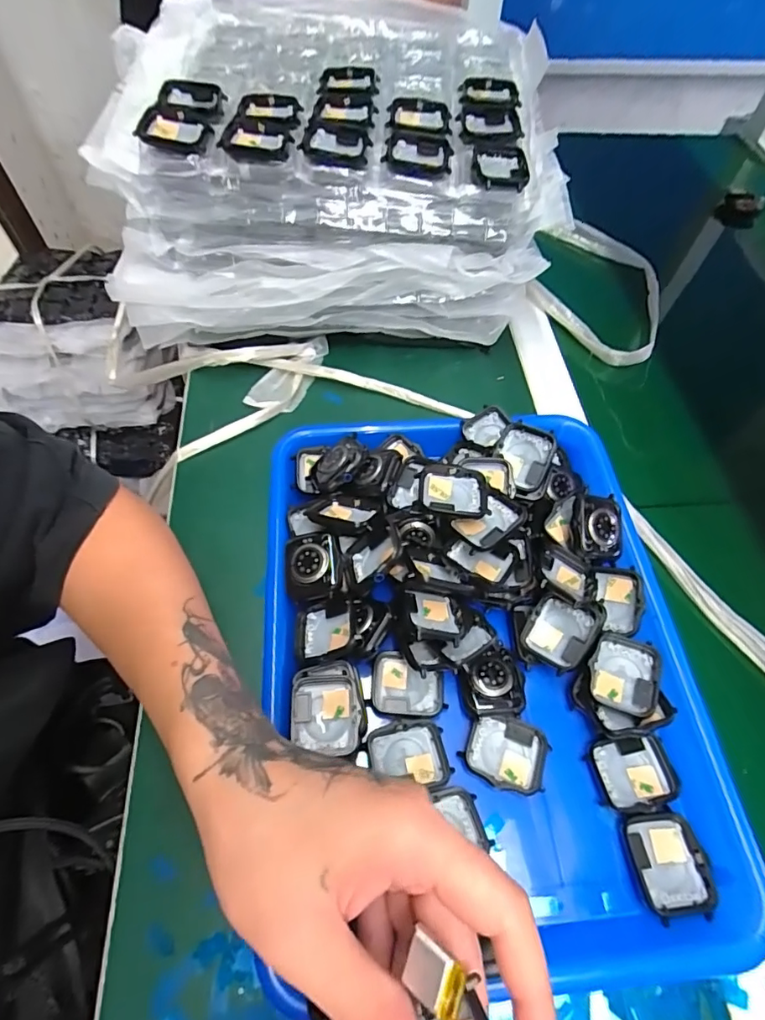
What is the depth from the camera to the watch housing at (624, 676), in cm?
30.1
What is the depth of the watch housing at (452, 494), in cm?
32.3
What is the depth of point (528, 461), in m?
0.339
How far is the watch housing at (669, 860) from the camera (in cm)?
26.4
